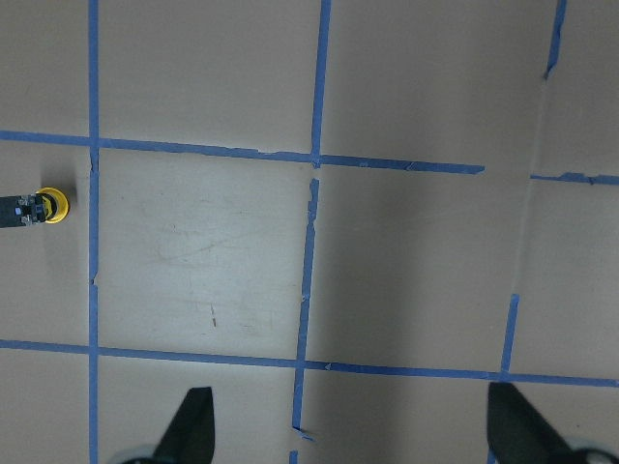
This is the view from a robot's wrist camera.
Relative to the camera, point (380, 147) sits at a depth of 49.0 cm.
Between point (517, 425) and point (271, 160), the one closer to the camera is point (517, 425).
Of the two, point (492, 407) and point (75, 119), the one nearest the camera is point (492, 407).
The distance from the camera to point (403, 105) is 48.3 cm.
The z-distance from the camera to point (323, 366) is 53.1 cm.
